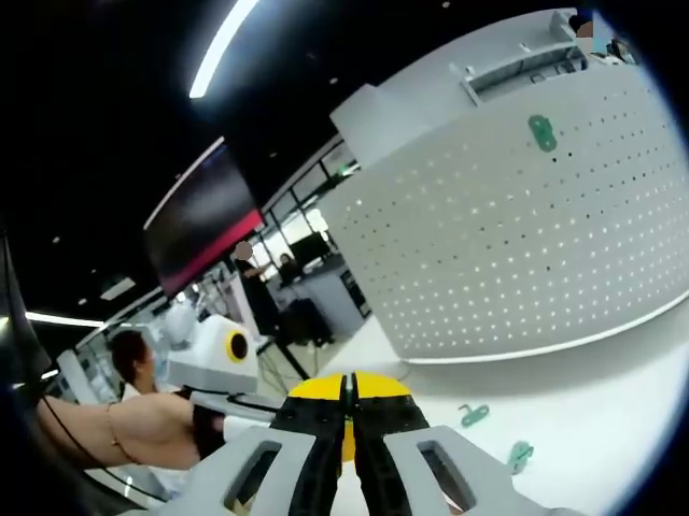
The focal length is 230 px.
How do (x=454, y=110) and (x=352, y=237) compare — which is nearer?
(x=352, y=237)

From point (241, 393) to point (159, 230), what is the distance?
86.0cm

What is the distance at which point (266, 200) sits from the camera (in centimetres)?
484.9

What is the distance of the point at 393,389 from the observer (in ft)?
0.28

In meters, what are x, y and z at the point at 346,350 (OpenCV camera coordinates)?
(-0.007, 0.246, 0.628)

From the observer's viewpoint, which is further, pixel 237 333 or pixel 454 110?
pixel 454 110

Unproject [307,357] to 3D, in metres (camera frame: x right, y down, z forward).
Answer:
(-0.480, 1.071, 2.488)

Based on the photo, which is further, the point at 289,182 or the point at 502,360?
the point at 289,182

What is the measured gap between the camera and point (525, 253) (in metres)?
0.23

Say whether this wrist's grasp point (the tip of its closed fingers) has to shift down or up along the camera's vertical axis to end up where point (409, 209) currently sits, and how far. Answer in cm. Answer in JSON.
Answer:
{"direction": "up", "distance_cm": 13.5}

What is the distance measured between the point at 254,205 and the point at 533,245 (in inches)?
25.32

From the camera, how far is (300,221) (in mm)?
4714

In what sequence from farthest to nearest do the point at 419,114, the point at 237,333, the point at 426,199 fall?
the point at 419,114 > the point at 426,199 > the point at 237,333

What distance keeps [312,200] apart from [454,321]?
434.1 centimetres

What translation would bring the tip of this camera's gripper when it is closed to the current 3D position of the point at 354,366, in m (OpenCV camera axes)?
(0.004, 0.197, 0.408)

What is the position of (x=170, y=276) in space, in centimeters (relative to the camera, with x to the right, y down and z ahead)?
(-70.5, 4.3, 70.4)

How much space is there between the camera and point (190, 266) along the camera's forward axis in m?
0.68

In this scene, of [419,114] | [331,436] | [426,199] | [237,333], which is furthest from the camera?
[419,114]

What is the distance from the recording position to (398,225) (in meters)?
0.32

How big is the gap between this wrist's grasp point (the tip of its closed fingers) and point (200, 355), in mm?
119

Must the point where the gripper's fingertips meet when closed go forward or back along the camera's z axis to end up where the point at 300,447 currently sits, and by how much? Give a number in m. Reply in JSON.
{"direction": "back", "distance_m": 0.080}

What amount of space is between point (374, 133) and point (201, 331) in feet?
9.60

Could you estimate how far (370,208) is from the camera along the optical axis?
0.34m

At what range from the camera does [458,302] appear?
12.62 inches

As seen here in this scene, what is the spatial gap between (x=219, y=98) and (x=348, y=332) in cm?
296.7

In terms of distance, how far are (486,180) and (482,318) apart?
0.677ft

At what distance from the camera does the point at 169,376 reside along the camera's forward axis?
4.73 inches
